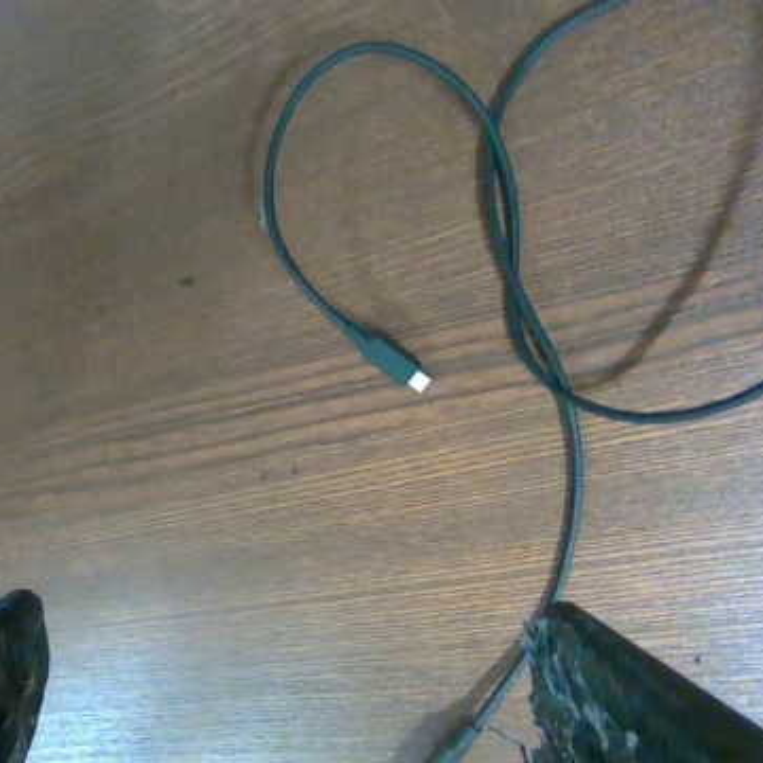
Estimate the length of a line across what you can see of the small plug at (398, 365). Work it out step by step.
True size ~ 4.1 cm
Endpoints: (349, 327), (426, 387)
Apparent size = sqrt((426 - 349)**2 + (387 - 327)**2) = 98 px
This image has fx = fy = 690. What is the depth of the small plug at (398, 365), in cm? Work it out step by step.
Distance = focal length * true size / apparent size = 690 * 4.1 / 98 = 28.9 cm
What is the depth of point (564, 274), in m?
0.26
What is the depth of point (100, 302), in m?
0.35
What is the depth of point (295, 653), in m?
0.31
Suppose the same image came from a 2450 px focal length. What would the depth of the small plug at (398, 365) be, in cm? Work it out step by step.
Distance = focal length * true size / apparent size = 2450 * 4.1 / 98 = 102.5 cm
